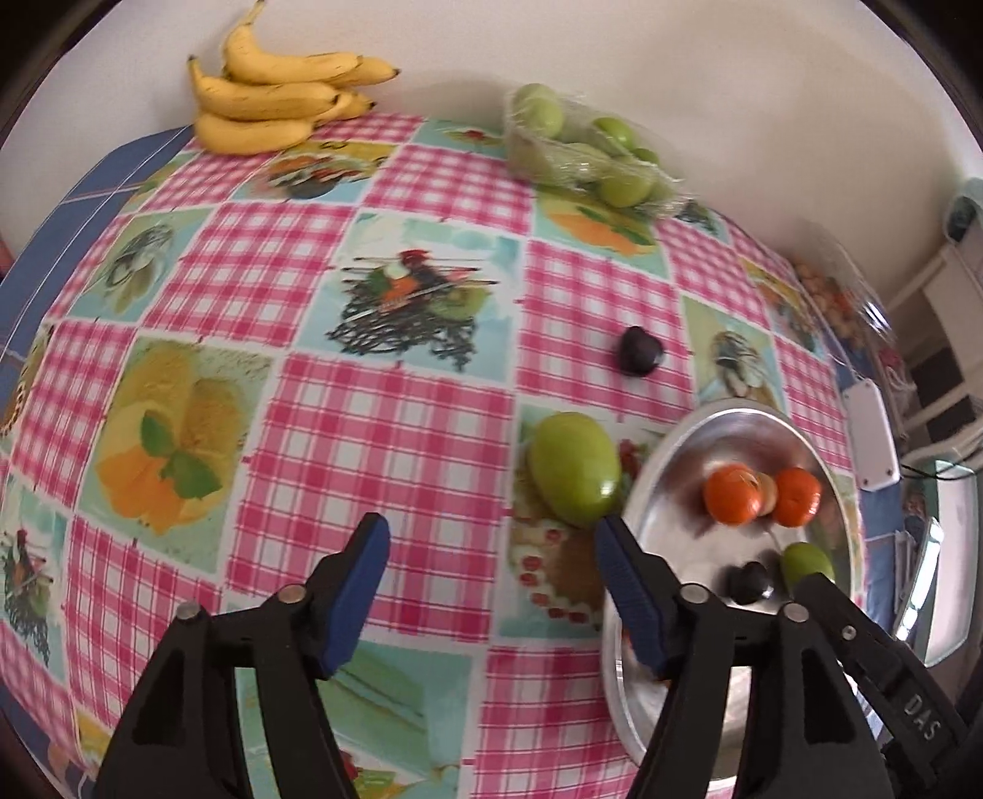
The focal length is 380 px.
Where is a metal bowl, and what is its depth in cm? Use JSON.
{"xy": [667, 517], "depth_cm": 18.4}
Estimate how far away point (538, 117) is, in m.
0.228
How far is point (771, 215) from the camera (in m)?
0.335
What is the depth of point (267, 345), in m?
0.176
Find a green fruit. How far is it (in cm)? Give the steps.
Pixel: (571, 459)
Endpoints: (538, 493), (611, 441)
Size in pixels = sqrt((611 - 538)^2 + (493 - 441)^2) = 90 px
Physical size: about 3.9 cm
Depth = focal length * physical size / size in pixels = 380 * 3.9 / 90 = 16.5 cm
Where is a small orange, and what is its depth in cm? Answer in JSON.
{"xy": [732, 492], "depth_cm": 16.9}
